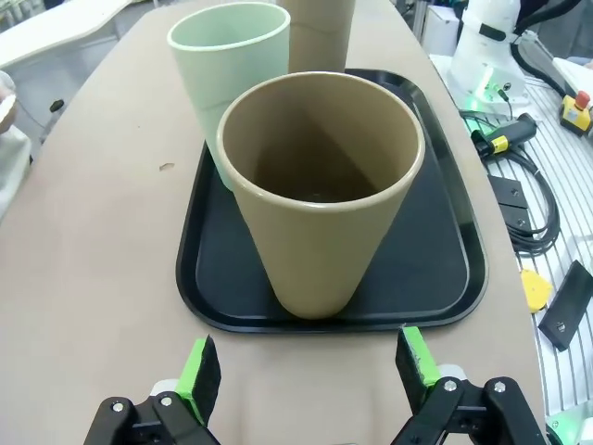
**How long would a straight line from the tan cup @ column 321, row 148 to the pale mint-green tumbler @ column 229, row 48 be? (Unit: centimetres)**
8.3 centimetres

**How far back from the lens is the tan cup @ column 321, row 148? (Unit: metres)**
0.195 metres

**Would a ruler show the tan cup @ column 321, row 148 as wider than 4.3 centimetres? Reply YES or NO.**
YES

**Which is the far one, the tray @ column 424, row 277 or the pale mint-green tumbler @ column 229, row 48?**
the tray

